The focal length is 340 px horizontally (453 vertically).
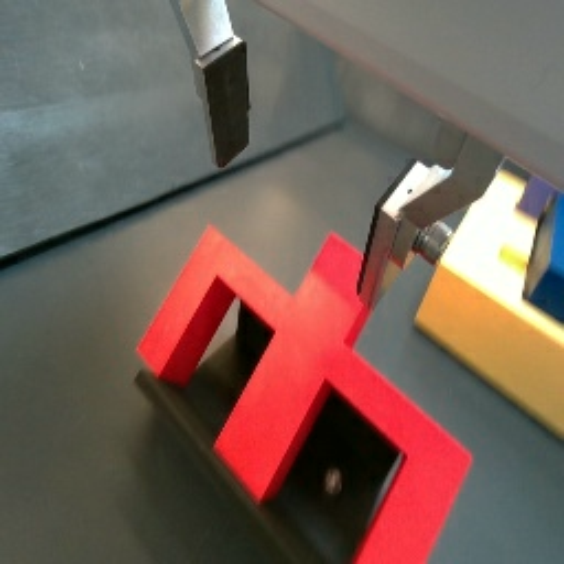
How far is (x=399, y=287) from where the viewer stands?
329 millimetres

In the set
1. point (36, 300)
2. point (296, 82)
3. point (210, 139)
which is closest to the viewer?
point (210, 139)

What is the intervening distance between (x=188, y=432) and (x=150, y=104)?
27.3cm

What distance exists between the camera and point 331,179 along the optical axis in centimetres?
44.5

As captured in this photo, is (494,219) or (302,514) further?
(494,219)

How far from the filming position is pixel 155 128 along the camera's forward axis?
34.0 cm

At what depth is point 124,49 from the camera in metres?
0.33

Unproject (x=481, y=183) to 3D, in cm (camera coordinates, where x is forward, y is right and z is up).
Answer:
(8.5, 5.1, 1.8)

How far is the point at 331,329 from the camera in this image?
0.17 m

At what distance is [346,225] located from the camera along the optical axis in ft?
1.25

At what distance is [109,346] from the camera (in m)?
0.23

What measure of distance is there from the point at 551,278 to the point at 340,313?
17.6 centimetres

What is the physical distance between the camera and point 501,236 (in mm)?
311

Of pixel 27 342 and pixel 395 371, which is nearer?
pixel 27 342

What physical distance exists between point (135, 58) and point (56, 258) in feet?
0.57

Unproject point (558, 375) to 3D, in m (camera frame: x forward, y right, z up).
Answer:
(0.238, 0.198, -0.049)

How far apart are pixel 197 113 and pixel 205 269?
0.762ft

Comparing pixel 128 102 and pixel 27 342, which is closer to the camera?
pixel 27 342

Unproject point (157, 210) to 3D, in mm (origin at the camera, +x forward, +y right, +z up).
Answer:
(329, -114, 51)

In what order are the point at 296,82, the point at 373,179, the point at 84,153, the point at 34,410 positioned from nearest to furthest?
the point at 34,410, the point at 84,153, the point at 373,179, the point at 296,82

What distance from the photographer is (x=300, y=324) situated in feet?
0.56

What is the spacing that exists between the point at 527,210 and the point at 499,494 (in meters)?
0.24

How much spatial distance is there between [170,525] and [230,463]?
1.61 inches
